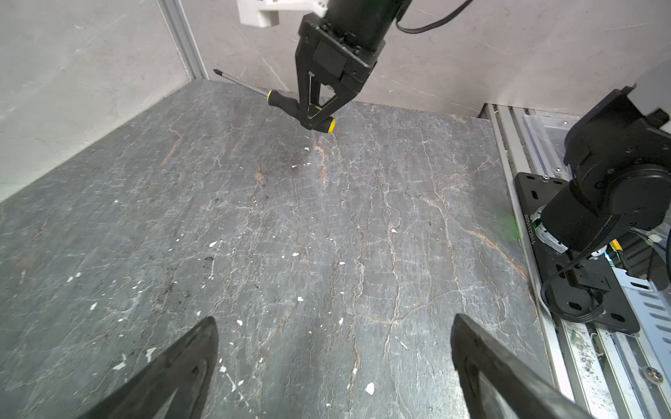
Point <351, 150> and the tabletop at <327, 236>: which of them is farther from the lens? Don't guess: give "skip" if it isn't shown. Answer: point <351, 150>
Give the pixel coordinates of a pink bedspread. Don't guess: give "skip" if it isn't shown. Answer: skip
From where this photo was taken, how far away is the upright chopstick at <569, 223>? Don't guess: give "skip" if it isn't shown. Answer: skip
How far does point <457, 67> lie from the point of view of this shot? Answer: 50.7 cm
